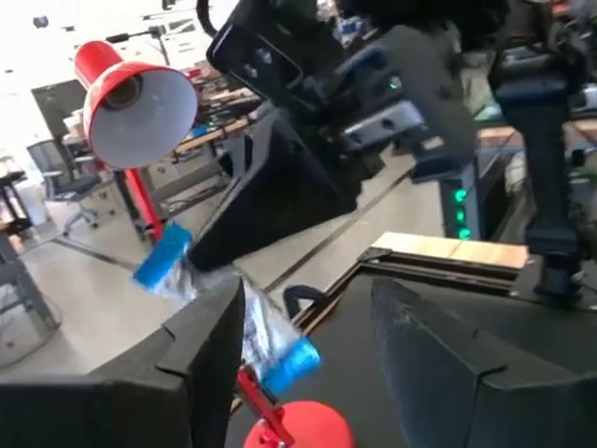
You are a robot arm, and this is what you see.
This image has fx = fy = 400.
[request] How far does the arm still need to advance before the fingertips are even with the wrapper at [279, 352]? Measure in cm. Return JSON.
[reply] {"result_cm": 3.0}
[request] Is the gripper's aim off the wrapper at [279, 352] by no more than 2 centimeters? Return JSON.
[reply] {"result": false}
